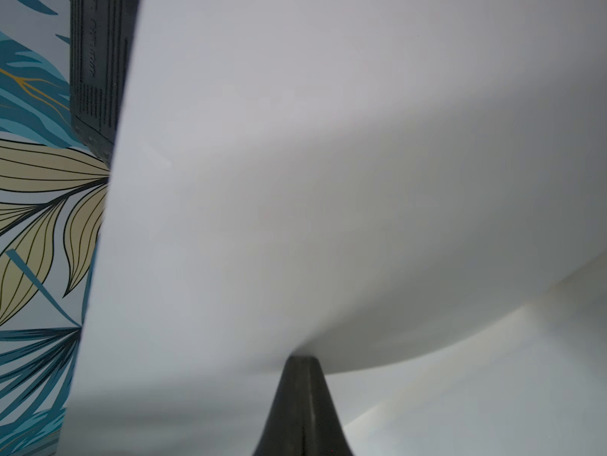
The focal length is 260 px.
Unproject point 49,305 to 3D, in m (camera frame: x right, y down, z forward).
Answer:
(-0.444, 0.126, 0.442)

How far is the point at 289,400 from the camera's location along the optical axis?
0.072 meters

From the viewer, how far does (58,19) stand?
0.317 meters

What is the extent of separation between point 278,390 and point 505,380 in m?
0.110

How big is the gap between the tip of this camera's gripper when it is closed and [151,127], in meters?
0.088

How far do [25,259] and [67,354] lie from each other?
21.9 cm

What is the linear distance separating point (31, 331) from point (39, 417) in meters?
0.210

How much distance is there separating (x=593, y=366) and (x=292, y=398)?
119mm

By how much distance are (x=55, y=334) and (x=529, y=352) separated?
0.675 meters

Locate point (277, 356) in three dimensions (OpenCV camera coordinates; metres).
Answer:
(-0.010, 0.045, 0.096)

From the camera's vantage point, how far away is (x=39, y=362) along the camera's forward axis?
0.470 m

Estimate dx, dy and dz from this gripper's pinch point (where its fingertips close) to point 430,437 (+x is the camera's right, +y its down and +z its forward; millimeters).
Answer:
(70, 57, 46)

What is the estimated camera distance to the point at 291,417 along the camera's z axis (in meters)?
0.067

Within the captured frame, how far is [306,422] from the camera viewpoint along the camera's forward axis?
6.6cm

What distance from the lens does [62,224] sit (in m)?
0.407

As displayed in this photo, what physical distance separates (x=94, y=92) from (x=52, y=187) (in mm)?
218

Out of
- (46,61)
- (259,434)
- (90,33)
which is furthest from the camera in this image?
(46,61)

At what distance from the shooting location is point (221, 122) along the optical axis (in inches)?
1.71

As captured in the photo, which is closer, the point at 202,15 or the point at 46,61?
the point at 202,15

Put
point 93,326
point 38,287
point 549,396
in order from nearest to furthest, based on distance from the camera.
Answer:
point 93,326, point 549,396, point 38,287

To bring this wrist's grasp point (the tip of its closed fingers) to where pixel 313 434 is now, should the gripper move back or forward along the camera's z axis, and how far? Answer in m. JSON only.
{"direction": "back", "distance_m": 0.034}

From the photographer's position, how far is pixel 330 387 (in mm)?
119

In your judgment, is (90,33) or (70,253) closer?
(90,33)

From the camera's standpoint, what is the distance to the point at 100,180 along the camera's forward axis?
1.374 ft

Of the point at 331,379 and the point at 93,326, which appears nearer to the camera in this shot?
the point at 93,326

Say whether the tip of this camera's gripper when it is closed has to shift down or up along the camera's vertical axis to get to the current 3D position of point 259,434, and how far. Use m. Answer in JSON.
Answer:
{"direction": "down", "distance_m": 0.056}

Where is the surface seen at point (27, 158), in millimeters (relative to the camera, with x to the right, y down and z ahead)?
(-384, -90, 347)
